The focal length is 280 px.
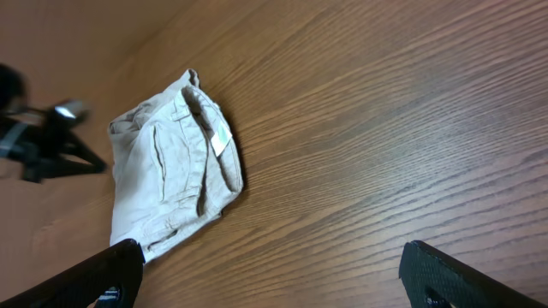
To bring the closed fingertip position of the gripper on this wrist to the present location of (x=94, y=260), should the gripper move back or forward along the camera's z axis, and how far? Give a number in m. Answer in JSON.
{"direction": "back", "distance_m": 0.022}

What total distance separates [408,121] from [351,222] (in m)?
0.131

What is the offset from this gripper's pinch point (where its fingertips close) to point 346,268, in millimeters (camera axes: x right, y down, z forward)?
(83, 94, 213)

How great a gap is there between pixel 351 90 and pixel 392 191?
13.7cm

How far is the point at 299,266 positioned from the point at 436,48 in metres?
0.299

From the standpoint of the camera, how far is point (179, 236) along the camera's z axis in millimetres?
437

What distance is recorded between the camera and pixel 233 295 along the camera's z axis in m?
0.383

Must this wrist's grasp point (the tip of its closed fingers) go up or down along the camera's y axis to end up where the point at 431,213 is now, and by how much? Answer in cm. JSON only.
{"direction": "down", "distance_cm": 2.5}

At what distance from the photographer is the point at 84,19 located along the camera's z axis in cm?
62.4

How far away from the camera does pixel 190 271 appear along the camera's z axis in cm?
43.7

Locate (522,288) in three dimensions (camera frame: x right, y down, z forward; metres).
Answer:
(0.205, 0.111, 0.226)

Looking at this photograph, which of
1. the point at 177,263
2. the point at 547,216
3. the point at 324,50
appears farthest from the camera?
the point at 177,263

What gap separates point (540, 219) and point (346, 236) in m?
0.168

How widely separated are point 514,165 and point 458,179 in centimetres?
4.4

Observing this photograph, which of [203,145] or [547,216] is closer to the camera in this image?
[547,216]

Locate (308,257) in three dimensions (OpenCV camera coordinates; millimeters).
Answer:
(45, 126, 335)

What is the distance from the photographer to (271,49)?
17.85 inches

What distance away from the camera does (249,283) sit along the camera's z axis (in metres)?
0.373

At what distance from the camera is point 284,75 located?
42.4cm

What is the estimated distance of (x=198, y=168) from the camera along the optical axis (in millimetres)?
457

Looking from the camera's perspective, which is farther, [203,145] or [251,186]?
[203,145]

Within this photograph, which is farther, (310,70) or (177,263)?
(177,263)

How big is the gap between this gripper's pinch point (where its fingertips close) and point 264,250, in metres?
0.294

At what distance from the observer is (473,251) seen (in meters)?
0.249

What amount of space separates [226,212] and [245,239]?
55 mm

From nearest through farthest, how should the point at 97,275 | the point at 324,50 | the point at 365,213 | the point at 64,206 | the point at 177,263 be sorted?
the point at 97,275, the point at 365,213, the point at 324,50, the point at 177,263, the point at 64,206

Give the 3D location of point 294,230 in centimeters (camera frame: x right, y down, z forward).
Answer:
(2.9, 9.9, 35.4)
